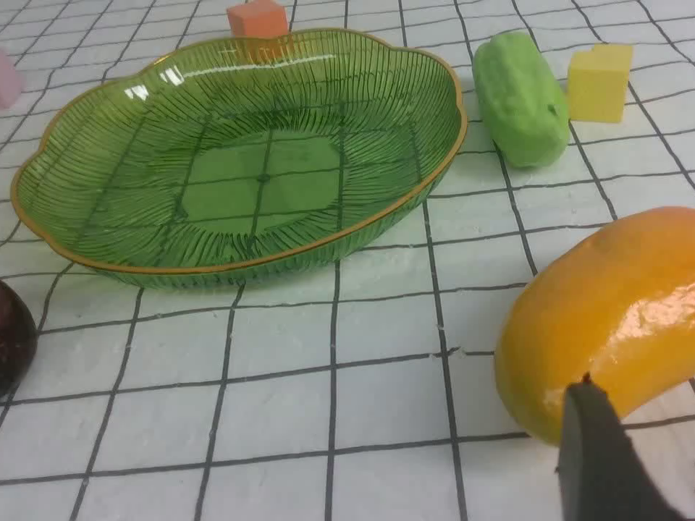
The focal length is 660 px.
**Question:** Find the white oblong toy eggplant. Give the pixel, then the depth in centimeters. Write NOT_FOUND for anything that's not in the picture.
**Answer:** NOT_FOUND

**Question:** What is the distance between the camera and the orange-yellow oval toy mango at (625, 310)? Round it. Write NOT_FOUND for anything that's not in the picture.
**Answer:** ~22 cm.

